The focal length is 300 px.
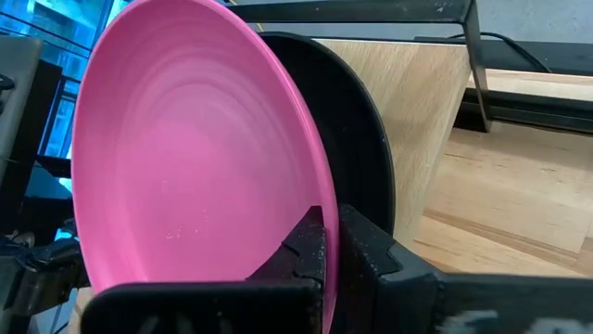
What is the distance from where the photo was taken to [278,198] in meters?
0.124

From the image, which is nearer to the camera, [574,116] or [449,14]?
[449,14]

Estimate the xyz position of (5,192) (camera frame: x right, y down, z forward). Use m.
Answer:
(-0.603, 0.050, 0.608)

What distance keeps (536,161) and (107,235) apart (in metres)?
0.309

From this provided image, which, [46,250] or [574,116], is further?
[46,250]

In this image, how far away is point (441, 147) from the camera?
13.9cm

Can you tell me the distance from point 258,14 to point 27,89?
693 millimetres

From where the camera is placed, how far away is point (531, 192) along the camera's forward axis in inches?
9.08

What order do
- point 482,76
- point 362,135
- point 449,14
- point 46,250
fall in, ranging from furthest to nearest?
point 46,250, point 482,76, point 362,135, point 449,14

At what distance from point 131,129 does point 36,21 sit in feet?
10.120

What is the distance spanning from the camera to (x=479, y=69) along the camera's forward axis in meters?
0.151

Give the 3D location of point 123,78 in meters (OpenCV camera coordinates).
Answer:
(-0.095, -0.048, 0.159)

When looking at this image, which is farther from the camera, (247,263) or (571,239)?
(571,239)

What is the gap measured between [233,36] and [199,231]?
96 mm

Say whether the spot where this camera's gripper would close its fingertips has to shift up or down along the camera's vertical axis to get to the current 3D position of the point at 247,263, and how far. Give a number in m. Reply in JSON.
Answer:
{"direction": "down", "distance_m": 0.025}

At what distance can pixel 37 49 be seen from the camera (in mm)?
612

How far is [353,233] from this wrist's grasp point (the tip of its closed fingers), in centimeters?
2.8

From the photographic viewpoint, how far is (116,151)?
0.181 meters

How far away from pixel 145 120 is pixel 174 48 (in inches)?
1.90

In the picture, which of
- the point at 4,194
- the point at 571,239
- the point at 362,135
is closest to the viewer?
the point at 362,135

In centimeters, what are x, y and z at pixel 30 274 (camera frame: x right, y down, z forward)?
(-35.6, 13.9, 39.1)

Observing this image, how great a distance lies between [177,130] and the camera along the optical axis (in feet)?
0.509

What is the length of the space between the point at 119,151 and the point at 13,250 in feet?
1.267

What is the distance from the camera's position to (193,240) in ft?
0.516

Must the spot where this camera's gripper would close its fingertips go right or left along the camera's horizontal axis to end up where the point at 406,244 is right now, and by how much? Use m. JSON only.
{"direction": "right", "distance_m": 0.039}

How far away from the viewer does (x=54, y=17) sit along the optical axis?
7.762ft

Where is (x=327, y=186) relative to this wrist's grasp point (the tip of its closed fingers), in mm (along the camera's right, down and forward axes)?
(-3, -13, -22)
